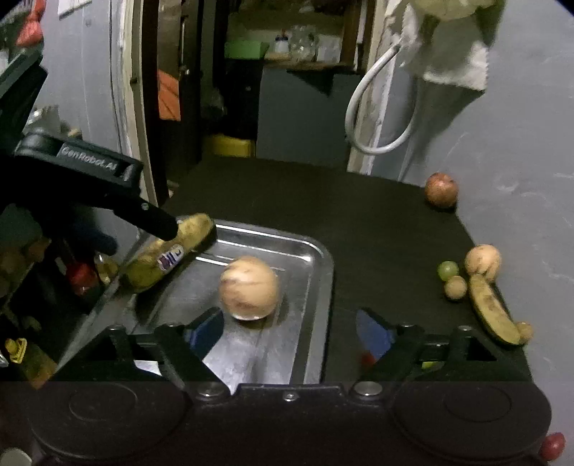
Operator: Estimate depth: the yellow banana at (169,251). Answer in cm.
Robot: 25 cm
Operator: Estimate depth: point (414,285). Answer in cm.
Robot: 28 cm
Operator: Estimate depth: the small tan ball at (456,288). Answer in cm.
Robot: 25 cm
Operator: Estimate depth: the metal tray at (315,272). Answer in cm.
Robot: 27 cm
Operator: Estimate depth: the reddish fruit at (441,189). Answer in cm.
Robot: 39 cm
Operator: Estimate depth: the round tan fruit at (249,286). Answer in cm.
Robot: 20 cm
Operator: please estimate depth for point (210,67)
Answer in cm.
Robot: 147 cm
